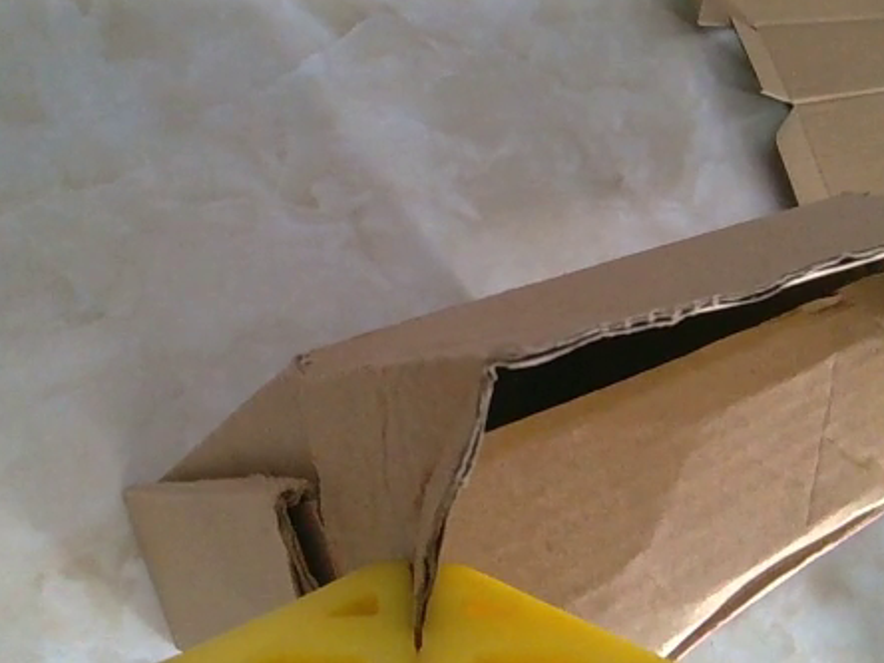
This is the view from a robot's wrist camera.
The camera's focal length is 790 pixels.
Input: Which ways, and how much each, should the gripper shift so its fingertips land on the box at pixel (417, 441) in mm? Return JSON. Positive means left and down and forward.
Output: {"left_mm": 0, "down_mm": -22, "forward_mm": 3}
